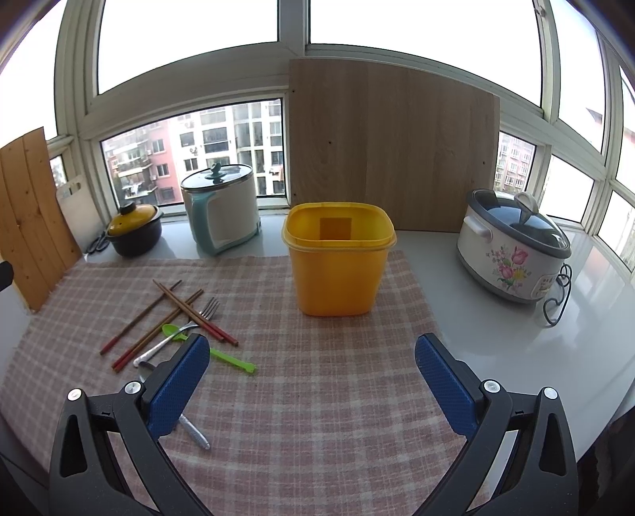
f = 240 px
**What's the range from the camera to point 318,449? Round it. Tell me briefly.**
Maybe 21 centimetres.

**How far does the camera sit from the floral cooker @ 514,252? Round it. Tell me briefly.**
31 centimetres from the camera.

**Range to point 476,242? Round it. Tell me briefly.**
It's about 39 centimetres away.

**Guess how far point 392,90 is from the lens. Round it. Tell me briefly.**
The camera is 42 centimetres from point 392,90.

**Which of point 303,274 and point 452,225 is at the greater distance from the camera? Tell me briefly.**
Point 452,225 is further.

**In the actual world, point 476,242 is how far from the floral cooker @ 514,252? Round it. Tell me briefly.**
approx 9 centimetres

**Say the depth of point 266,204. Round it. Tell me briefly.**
It's about 67 centimetres away.

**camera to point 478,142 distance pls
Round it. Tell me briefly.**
Around 46 centimetres.

